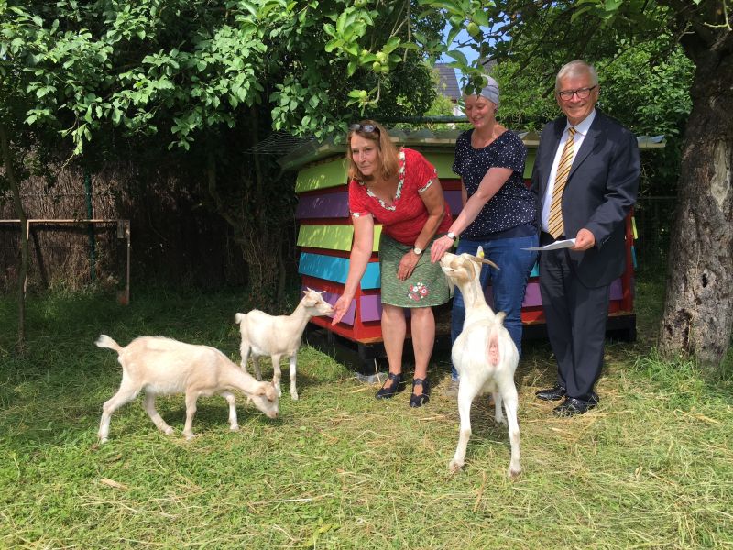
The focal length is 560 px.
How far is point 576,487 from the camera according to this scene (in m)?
3.04

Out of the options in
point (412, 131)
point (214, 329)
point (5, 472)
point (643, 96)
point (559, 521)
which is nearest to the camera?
point (559, 521)

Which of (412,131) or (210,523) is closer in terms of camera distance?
(210,523)

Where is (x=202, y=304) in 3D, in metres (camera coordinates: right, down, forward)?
(-2.39, 0.43, 8.18)

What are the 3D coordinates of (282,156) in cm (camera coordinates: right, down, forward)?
(-99, -141, 665)

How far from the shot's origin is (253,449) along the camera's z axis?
3529mm

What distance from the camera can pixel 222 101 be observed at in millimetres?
5223

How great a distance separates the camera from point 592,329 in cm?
390

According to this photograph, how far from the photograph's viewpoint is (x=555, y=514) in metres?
2.79

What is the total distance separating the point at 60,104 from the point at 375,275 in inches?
143

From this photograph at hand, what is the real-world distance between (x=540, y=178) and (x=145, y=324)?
5029 mm

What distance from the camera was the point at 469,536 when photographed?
262 centimetres

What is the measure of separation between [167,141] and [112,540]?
549 centimetres

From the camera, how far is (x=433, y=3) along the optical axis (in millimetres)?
2623

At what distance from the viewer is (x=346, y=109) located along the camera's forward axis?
18.4 feet

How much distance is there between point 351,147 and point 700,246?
2.83m

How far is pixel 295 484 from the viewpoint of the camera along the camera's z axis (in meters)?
3.12

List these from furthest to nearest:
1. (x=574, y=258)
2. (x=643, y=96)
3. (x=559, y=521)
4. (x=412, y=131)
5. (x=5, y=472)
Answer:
(x=643, y=96), (x=412, y=131), (x=574, y=258), (x=5, y=472), (x=559, y=521)

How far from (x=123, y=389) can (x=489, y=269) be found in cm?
270

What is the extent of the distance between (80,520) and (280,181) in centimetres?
517

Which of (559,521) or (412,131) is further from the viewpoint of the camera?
(412,131)

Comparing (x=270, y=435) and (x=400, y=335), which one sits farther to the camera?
(x=400, y=335)

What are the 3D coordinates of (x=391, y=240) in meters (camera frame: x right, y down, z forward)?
(0.20, -0.27, 4.38)
